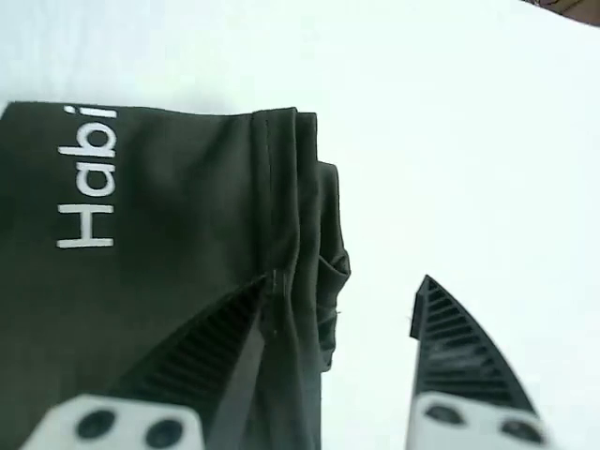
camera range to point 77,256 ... 158 millimetres
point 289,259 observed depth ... 163 millimetres
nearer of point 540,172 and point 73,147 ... point 73,147
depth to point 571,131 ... 306 millimetres
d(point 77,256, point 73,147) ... 40 millimetres
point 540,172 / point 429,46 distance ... 114 millimetres
